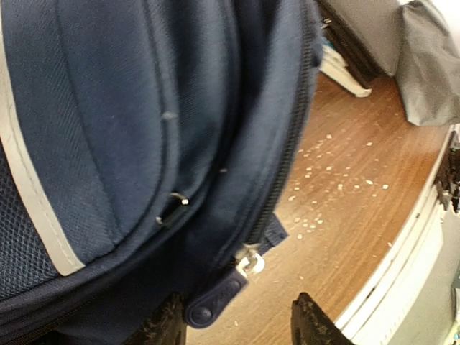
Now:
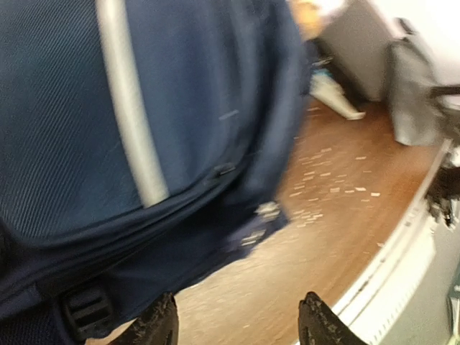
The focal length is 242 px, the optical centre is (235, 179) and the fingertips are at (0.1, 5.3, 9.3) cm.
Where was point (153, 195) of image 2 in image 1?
[68, 259]
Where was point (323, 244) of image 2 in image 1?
[326, 254]
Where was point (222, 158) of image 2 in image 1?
[164, 190]
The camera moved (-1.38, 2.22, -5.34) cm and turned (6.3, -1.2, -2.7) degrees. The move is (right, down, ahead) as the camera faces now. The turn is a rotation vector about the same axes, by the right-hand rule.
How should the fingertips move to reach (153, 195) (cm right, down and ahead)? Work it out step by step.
Same point in image 1: (68, 259)
Lens distortion: too large to triangulate
Estimated depth ≈ 11.3 cm
Right of the camera ≈ -4.0 cm
Down from the camera ≈ 0.8 cm
From the fingertips = (right, down, depth) − fingertips = (-4.0, 0.8, 11.3) − (0.1, 5.3, 9.3) = (-4.1, -4.5, 2.0) cm
Between the fingers? no
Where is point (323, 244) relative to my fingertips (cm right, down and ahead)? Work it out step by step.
Same point in image 1: (326, 254)
Lens distortion: noticeable, but triangulation still works here
With the camera's turn undone = (326, 254) rotated by (-6.3, 1.2, 2.7) degrees = (331, 290)
Shift in y = 290 − 244 = 46 px
Pixels from centre = 290 − 179 = 111 px
Depth = (focal length × move down − pixels from centre × move ahead) ÷ shift = (242 × 2.22 − 111 × (-5.34)) ÷ 46 = (537.24 − (-592.74)) ÷ 46 = 1129.98 ÷ 46 = 24.6 cm
Right of the camera ≈ 9.6 cm
Down from the camera ≈ 7.0 cm
From the fingertips = (right, down, depth) − fingertips = (9.6, 7.0, 24.6) − (0.1, 5.3, 9.3) = (9.5, 1.7, 15.3) cm
Between the fingers? no
